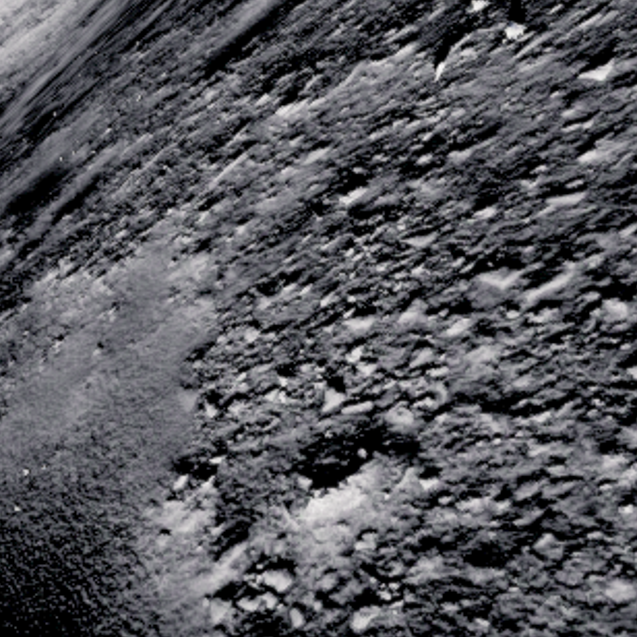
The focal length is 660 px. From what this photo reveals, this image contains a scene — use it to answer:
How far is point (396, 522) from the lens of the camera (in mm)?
1106

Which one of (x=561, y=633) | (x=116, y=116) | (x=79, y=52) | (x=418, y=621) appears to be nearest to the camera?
(x=561, y=633)

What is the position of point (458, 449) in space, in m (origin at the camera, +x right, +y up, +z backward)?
(0.20, -0.19, -1.12)

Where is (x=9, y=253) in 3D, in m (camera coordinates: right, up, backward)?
(-2.09, 0.43, -4.16)

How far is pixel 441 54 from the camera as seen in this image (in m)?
1.96

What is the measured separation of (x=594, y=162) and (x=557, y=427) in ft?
1.80

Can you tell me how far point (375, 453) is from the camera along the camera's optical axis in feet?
3.97

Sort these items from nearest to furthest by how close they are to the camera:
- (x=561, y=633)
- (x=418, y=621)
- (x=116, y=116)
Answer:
(x=561, y=633)
(x=418, y=621)
(x=116, y=116)

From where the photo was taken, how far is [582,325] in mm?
1116

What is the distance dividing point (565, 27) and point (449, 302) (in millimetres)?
820

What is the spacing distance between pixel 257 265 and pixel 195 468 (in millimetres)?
624

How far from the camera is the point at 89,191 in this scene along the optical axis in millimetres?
3767

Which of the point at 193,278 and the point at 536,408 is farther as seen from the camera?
the point at 193,278

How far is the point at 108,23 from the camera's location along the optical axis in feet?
41.9

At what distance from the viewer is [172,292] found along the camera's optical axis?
213 centimetres

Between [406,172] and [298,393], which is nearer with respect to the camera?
[298,393]

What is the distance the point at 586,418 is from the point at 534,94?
85cm

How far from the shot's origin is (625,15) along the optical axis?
1.52m

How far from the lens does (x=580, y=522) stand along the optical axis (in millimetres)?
947

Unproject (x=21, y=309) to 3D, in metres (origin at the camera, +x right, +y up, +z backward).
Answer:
(-1.49, 0.05, -3.14)

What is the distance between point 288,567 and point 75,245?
2.51 meters

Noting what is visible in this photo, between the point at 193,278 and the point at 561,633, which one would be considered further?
the point at 193,278

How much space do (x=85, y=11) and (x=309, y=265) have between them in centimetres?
3208
